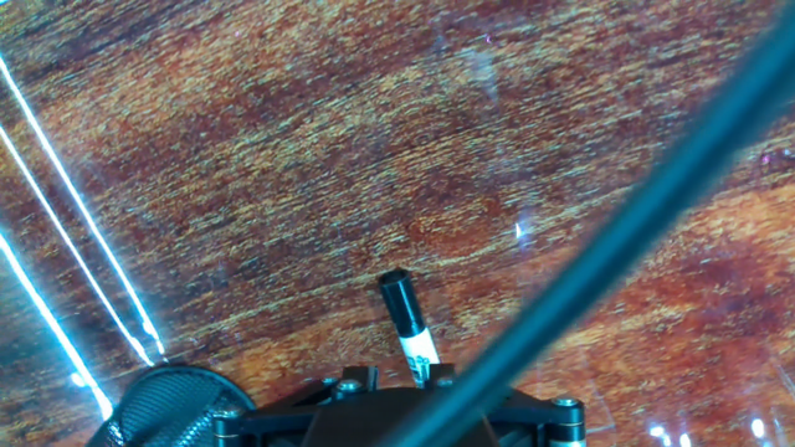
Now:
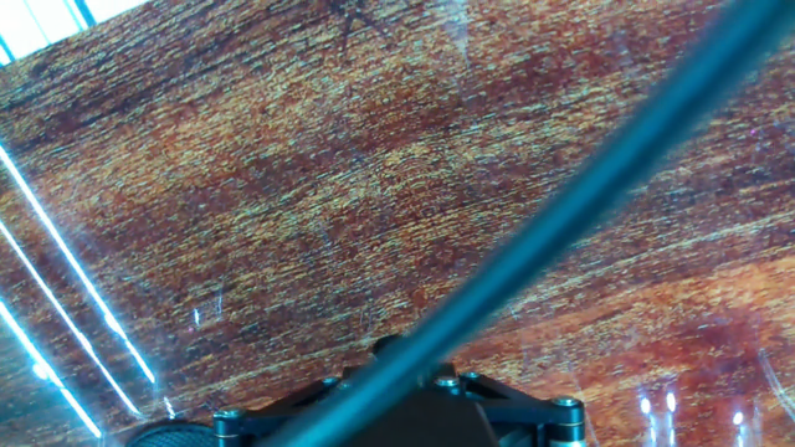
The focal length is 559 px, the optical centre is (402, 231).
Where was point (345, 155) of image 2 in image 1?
[341, 81]
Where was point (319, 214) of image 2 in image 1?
[316, 142]
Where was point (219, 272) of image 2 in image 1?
[219, 204]
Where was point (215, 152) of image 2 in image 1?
[216, 78]
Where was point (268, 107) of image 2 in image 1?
[266, 31]
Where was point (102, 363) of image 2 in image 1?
[107, 299]
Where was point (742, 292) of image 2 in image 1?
[743, 223]
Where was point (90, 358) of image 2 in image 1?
[95, 294]
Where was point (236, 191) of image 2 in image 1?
[235, 119]
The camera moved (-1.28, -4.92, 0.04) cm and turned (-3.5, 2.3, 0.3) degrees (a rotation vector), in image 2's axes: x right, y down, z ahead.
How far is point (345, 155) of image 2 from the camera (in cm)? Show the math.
In image 1: (341, 81)
Lens distortion: small
Without the rotation = (341, 81) rotated by (3.5, -2.3, -0.3) degrees = (316, 43)
Shift in y = 43 − 155 = -112 px
Pixels from centre = 43 − 231 = -188 px
Depth = (focal length × move down − pixels from centre × move ahead) / shift = (559 × (-4.92) − (-188) × 0.04) / (-112) = (-2750.28 − (-7.52)) / (-112) = -2742.76 / (-112) = 24.5 cm
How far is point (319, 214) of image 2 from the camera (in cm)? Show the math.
In image 1: (316, 142)
Lens distortion: small
Without the rotation = (316, 142) rotated by (3.5, -2.3, -0.3) degrees = (291, 106)
Shift in y = 106 − 214 = -108 px
Pixels from centre = 106 − 231 = -125 px
Depth = (focal length × move down − pixels from centre × move ahead) / shift = (559 × (-4.92) − (-125) × 0.04) / (-108) = (-2750.28 − (-5)) / (-108) = -2745.28 / (-108) = 25.4 cm
